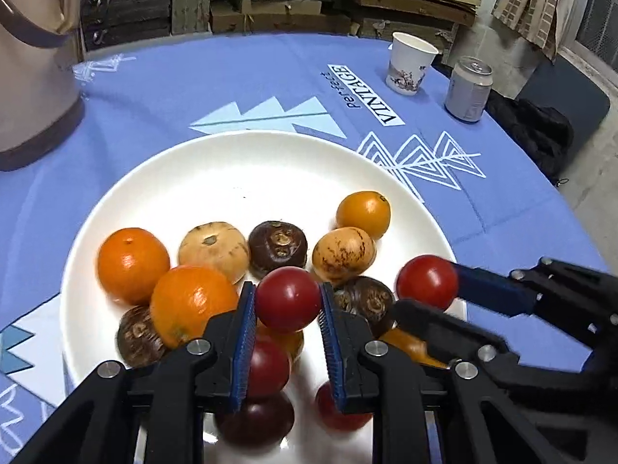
If the paper cup is tapped gently on its left side as the camera sees it, so it shifts a bit, are the red tomato at (287, 300) and the paper cup closer together or further apart afterwards?
(a) further apart (b) closer together
a

To push the paper cup toward the red tomato at (287, 300), should I put my hand on the right or left side of the paper cup, as seen from the camera?
(a) left (b) right
b

Consider two claims. First: the red tomato at (287, 300) is farther from the lens than the paper cup. Second: the paper cup is farther from the lens than the red tomato at (287, 300). Which one is wrong, the first claim or the second claim?
(a) the second claim (b) the first claim
b

Sorting the red tomato at (287, 300) and the paper cup by pixel row counted from the top, smallest first, which ends up first in the list: the red tomato at (287, 300) or the paper cup?
(a) the paper cup (b) the red tomato
a

